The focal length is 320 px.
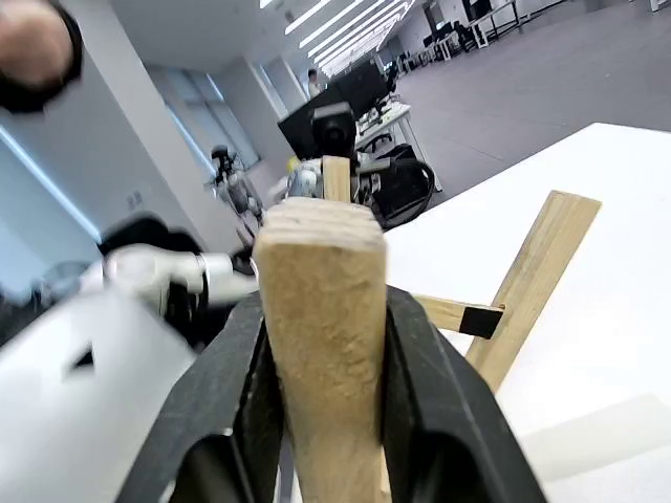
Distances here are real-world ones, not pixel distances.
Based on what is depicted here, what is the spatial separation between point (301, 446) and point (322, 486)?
0.01m

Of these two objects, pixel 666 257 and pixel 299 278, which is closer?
pixel 299 278

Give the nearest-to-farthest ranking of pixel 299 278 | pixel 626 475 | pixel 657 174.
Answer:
1. pixel 299 278
2. pixel 626 475
3. pixel 657 174

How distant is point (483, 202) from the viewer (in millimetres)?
673

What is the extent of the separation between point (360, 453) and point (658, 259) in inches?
17.92

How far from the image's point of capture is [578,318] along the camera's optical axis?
13.93 inches

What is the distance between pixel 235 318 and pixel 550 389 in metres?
0.35

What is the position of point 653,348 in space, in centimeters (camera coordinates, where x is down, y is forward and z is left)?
(7.1, 28.6, -29.3)

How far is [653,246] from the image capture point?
0.37 m

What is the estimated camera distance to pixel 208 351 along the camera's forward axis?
64 mm

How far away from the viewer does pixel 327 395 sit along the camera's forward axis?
0.07 metres

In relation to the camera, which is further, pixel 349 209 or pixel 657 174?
pixel 657 174

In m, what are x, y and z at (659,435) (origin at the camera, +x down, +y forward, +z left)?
(0.124, 0.234, -0.247)

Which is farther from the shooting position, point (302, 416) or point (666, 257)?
point (666, 257)

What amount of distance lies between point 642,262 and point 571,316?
0.340ft

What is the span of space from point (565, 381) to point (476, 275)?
223mm

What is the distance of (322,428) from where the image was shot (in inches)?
2.87

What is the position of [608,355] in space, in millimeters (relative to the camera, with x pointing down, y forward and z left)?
(82, 305, -265)

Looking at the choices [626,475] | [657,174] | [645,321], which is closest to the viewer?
[626,475]

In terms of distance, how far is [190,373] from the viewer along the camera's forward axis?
0.197 feet

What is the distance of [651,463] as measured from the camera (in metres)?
0.22

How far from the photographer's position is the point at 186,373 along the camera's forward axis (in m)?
0.06
